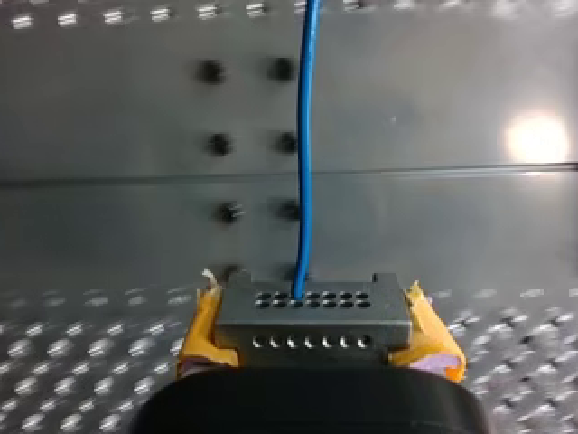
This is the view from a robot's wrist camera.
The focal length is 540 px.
- What depth would a depth sensor at the camera report for the point at 519,73?
- about 0.223 m
- Is the grey connector seen at 313,306 located more distant from the camera compared to the point at 289,73? (Y/N)
- N
- From this vantage point, how far off is the point at 387,261?
- about 0.242 m
- From the camera's point of view, which is nearer: the point at 188,415 or the point at 324,156?
- the point at 188,415
- Does the point at 362,264 or the point at 233,387 sit farther from the camera?
- the point at 362,264
